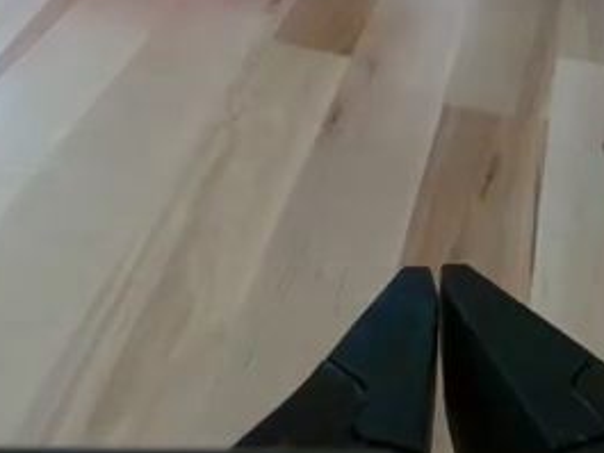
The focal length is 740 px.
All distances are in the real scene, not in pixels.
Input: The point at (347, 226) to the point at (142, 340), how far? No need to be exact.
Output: About 8 cm
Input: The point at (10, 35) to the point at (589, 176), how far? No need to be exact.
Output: About 25 cm
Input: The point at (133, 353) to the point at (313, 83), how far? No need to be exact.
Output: About 14 cm
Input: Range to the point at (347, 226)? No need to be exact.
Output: About 26 cm
